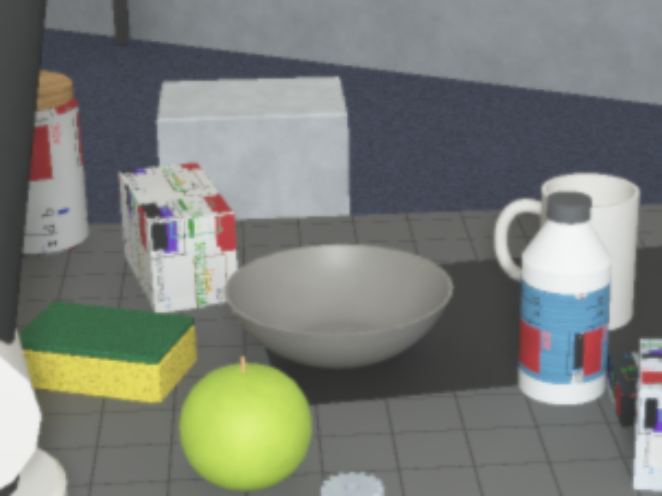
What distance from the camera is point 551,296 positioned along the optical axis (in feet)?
3.577

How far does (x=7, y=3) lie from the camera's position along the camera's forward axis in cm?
84.0

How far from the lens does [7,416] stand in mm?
902

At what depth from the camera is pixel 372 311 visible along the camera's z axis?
1.248 metres

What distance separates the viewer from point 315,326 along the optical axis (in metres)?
1.235

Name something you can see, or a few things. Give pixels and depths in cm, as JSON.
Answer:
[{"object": "gear", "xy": [352, 494], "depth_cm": 99.3}, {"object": "box", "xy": [178, 237], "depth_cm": 125.4}]

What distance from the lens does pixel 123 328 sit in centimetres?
116.3
